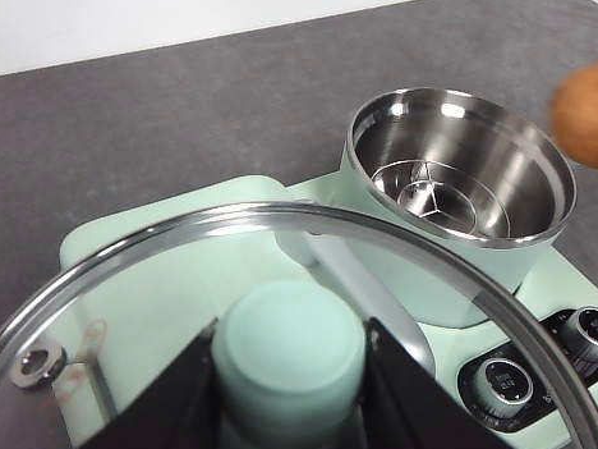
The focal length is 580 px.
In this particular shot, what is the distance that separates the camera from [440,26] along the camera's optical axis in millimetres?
815

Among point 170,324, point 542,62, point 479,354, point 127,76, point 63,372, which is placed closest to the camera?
point 63,372

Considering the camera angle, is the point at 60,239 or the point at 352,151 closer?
the point at 352,151

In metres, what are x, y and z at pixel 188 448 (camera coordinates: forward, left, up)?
(0.088, 0.017, -0.033)

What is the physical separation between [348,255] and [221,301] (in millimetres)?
80

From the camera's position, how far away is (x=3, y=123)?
565mm

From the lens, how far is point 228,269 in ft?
1.184

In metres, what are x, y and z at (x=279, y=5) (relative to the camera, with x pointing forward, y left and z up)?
(0.739, 0.026, 0.282)

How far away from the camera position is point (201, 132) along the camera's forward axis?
593 millimetres

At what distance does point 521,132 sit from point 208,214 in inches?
12.85

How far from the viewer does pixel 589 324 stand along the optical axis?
15.82 inches

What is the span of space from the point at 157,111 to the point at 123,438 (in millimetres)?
562

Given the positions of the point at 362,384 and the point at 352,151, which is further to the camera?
the point at 352,151

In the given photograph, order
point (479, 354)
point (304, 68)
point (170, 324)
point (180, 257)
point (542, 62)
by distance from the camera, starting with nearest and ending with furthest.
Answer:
point (170, 324) → point (180, 257) → point (479, 354) → point (304, 68) → point (542, 62)

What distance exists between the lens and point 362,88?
68.6 cm

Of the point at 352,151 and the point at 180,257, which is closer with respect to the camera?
the point at 180,257

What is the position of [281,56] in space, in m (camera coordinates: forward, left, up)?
(0.709, 0.021, 0.207)

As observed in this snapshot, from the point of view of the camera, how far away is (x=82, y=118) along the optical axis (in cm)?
58.5

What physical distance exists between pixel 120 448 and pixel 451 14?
868 millimetres

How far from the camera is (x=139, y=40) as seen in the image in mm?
673

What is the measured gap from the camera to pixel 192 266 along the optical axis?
1.169ft

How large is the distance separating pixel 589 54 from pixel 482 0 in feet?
0.586

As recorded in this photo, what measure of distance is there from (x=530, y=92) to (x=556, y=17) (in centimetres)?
23.6
